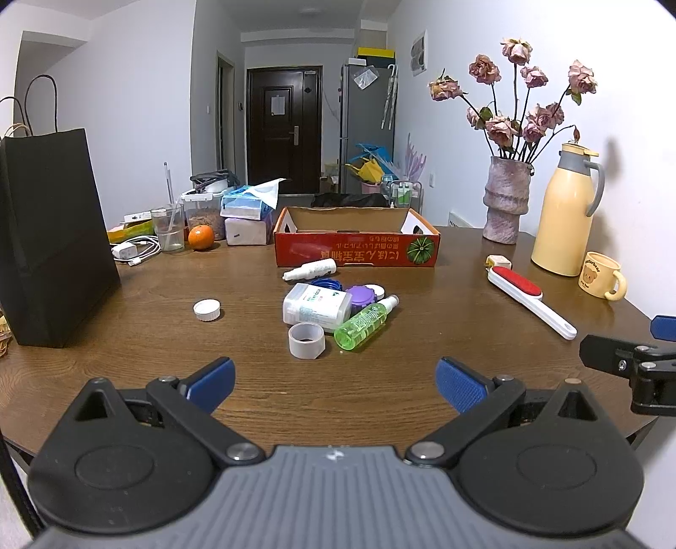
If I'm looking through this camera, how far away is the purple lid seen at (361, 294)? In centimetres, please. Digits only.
48.2
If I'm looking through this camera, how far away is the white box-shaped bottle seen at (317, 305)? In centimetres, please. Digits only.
41.7
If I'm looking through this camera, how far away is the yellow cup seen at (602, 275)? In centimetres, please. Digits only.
51.1
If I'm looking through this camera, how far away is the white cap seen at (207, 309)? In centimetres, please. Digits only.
44.9
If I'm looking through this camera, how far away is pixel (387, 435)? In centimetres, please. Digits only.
27.8
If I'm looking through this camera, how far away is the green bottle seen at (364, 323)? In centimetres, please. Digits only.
40.6
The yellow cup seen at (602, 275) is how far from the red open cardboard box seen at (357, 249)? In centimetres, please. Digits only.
55.3
